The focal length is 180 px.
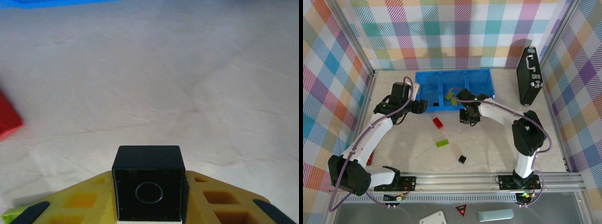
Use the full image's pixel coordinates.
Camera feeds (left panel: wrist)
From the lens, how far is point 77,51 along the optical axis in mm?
153

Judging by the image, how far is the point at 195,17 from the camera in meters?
0.132

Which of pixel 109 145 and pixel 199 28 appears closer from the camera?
pixel 199 28

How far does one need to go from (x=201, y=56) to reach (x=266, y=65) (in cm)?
4.7

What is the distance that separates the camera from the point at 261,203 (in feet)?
0.197

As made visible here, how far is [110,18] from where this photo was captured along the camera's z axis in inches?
5.59

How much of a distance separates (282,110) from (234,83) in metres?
0.041

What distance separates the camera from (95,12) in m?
0.142

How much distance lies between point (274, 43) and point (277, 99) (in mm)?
41

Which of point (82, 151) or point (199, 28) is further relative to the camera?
point (82, 151)

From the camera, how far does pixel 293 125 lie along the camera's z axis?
0.455 ft

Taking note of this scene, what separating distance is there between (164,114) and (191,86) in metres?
0.032

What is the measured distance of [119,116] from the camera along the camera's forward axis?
0.526 feet

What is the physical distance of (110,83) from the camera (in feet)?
0.507

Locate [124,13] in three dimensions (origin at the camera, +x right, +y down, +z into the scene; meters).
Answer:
(-0.018, -0.076, 0.139)

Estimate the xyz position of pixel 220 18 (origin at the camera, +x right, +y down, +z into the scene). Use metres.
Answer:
(0.052, -0.067, 0.129)
